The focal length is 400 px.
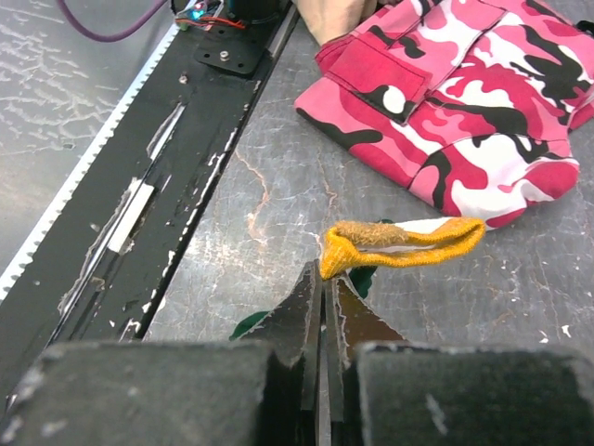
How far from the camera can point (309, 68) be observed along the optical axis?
464 mm

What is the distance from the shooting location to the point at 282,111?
43.8cm

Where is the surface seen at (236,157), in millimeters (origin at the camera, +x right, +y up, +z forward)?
(-60, 66, 413)

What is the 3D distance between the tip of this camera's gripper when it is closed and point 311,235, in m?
0.229

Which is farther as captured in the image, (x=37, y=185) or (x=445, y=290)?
(x=37, y=185)

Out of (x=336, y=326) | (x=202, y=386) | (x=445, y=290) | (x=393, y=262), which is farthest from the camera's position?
(x=445, y=290)

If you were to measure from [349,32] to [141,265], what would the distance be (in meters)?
0.328

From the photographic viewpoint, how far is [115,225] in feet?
1.241

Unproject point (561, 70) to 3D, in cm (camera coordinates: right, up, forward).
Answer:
(28.9, 16.7, 41.2)

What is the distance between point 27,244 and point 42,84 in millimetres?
184

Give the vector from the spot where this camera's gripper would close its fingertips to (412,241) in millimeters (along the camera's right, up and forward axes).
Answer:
(28, 11, -19)

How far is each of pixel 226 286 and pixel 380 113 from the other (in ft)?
0.742

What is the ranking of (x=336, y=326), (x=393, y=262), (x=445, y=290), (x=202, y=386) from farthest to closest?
(x=445, y=290) → (x=393, y=262) → (x=336, y=326) → (x=202, y=386)

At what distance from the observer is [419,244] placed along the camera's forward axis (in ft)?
0.434

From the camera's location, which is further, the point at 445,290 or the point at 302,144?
the point at 302,144

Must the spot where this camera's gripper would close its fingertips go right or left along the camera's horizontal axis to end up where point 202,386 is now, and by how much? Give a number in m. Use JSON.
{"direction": "left", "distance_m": 0.018}

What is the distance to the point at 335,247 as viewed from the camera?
0.395 feet

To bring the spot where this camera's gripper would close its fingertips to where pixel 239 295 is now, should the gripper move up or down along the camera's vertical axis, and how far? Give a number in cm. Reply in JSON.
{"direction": "down", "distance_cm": 4.6}

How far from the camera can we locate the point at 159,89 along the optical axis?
44.2 cm

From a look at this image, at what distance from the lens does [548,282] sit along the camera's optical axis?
0.359m

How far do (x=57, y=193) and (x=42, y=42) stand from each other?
0.200 meters

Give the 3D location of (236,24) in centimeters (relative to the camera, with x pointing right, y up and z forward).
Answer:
(-6.9, 23.0, 47.2)

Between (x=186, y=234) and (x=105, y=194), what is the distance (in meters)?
0.087

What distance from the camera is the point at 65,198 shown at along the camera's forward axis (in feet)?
1.275

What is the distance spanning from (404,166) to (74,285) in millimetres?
312

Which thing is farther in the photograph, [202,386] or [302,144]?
[302,144]

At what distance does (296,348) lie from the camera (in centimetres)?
7.3
